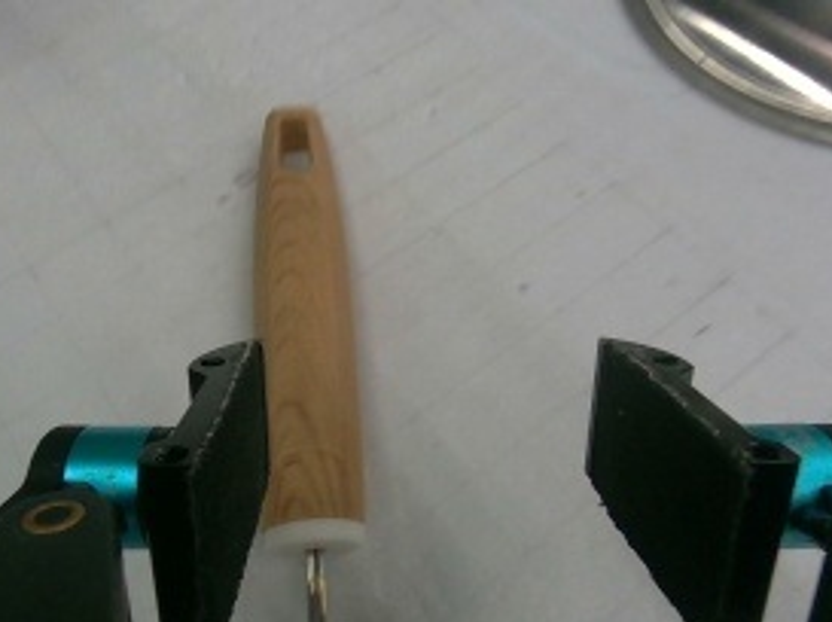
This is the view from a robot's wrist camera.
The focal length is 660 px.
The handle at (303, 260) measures 2.2 centimeters across.
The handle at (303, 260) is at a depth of 16.3 centimeters.
